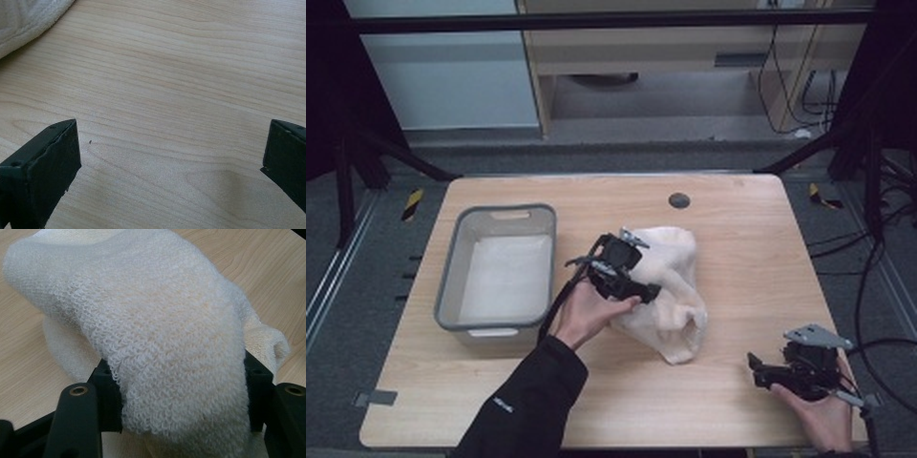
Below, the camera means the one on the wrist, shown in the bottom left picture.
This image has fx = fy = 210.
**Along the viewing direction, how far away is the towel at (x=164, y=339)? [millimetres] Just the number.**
74

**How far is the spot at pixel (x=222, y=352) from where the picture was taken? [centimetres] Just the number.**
7.3

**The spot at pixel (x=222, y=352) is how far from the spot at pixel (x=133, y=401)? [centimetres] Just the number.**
3.6

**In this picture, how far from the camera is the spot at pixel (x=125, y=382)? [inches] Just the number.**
3.0

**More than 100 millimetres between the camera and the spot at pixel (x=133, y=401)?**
no

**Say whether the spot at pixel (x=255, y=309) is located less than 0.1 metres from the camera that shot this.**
no

